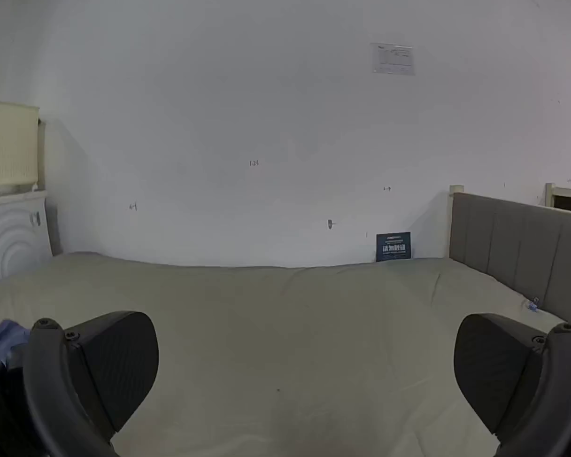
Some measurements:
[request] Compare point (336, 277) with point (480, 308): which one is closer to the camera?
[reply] Point (480, 308)
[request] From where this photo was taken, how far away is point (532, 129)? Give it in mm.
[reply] Roughly 1046 mm
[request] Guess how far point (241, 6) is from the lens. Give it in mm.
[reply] Roughly 984 mm
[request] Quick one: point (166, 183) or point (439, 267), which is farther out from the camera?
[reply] Point (166, 183)
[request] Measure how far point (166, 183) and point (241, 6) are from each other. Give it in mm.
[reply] Roughly 945 mm
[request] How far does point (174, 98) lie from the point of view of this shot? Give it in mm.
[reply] Roughly 1101 mm
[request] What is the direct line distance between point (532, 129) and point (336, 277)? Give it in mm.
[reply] Roughly 1469 mm
